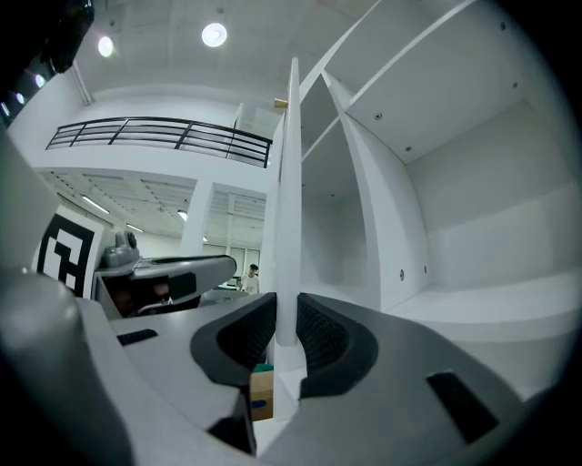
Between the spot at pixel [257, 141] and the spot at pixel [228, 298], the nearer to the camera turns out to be the spot at pixel [228, 298].
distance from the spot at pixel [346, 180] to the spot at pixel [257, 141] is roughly 2.67 m
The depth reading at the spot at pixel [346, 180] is 0.38 m.
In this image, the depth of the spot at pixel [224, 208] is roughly 2.71 m.
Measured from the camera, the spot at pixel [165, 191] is 2.25 m away.
